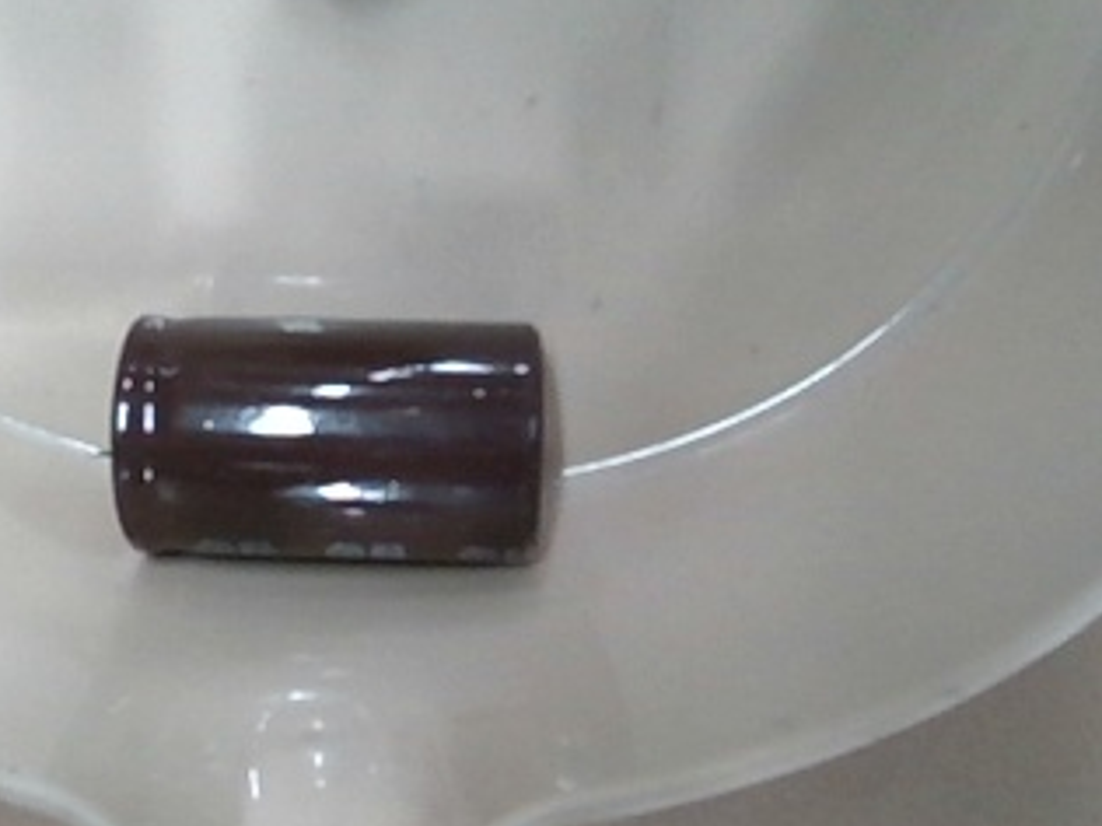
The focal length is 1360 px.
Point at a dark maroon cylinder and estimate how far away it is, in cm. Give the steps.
Location: (267, 439)
Edges: (113, 435), (553, 445)
Size in the image = √((553 − 113)² + (445 − 435)²) = 440 px
Real size ≈ 5.1 cm
Depth = focal length × real size / size in the image = 1360 × 5.1 / 440 = 15.8 cm
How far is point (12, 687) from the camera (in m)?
0.145
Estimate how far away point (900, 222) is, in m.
0.166
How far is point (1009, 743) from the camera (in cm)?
19.2
